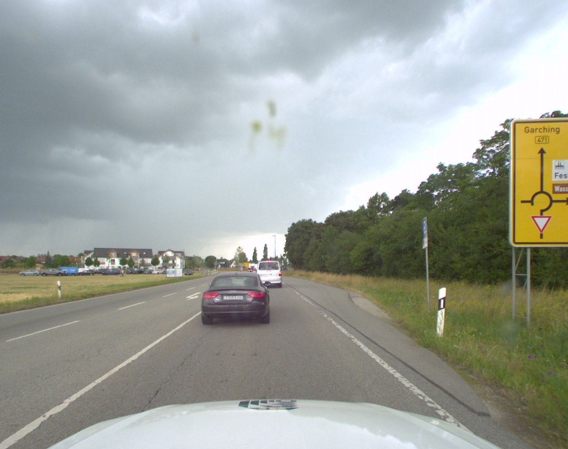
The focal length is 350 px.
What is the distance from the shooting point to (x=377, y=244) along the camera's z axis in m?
33.4

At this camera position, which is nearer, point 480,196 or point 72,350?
point 72,350

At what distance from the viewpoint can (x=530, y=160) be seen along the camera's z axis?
28.8 ft

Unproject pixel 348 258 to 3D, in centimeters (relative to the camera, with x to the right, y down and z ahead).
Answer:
(744, 409, 4240)

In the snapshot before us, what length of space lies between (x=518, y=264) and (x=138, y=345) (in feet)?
62.3

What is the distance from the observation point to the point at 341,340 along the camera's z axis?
709cm

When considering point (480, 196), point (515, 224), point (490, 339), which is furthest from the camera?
point (480, 196)

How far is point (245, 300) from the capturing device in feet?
27.9

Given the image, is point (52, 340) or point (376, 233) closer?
point (52, 340)

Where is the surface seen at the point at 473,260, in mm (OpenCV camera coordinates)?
(10030, 1983, 19529)

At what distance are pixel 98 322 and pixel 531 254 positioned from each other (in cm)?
1770

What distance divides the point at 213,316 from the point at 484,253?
17839mm

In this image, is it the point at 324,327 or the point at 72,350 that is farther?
the point at 324,327

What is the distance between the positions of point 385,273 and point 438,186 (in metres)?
18.0

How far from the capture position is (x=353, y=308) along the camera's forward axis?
42.4 feet

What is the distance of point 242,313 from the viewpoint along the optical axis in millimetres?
8296

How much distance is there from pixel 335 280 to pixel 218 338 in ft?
90.3

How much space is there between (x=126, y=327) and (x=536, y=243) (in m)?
10.3

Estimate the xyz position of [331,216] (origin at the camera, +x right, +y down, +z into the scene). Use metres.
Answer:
(9.56, -1.34, 74.43)

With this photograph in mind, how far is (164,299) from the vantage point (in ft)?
56.6

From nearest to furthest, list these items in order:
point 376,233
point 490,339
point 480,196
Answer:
point 490,339, point 480,196, point 376,233

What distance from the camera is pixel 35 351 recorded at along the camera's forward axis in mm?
6265

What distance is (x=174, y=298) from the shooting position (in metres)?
18.1
